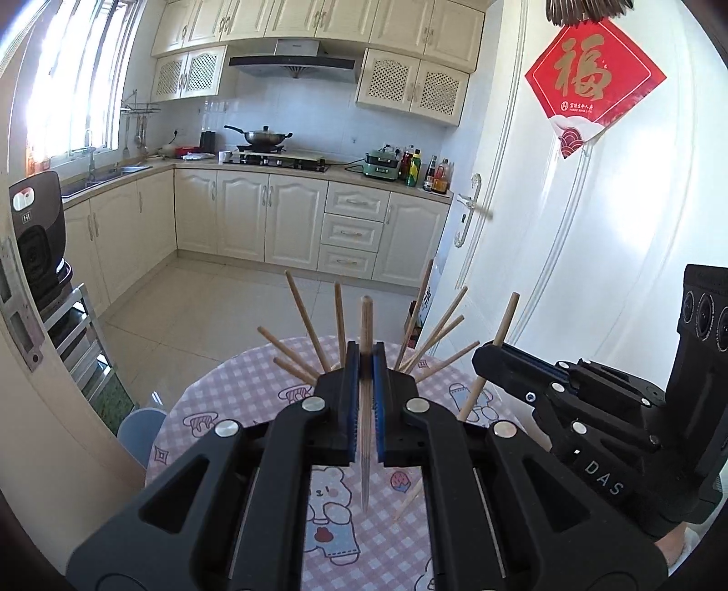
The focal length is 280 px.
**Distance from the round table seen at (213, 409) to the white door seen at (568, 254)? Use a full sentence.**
The direct distance between the white door seen at (568, 254) and the round table seen at (213, 409) works out to 0.67m.

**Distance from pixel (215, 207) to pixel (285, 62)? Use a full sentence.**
The direct distance between pixel (285, 62) and pixel (215, 207) works out to 1.12m.

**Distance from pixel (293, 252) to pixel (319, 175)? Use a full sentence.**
The direct distance between pixel (319, 175) and pixel (293, 252) works out to 0.58m.

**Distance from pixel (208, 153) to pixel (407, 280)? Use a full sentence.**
The direct distance between pixel (407, 280) and pixel (208, 153) works out to 1.88m.

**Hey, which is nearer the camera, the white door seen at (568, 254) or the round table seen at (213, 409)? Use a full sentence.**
Comparing how far the white door seen at (568, 254) and the round table seen at (213, 409) are from the camera, the nearer is the round table.

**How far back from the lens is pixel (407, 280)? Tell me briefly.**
Pixel (407, 280) is at a depth of 2.04m.

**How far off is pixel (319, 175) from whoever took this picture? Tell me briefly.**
In camera coordinates, pixel (319, 175) has a depth of 1.68m.

